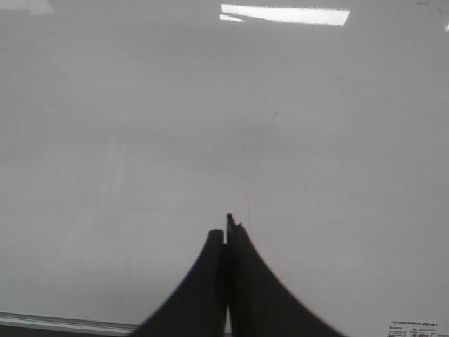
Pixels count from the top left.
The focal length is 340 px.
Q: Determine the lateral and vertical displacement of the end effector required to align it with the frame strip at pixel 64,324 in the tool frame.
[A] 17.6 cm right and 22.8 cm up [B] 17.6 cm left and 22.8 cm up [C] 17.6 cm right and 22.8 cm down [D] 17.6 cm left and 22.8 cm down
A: D
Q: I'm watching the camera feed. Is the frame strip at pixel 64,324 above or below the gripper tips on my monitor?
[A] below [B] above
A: A
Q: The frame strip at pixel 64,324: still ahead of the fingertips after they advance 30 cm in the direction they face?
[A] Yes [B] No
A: B
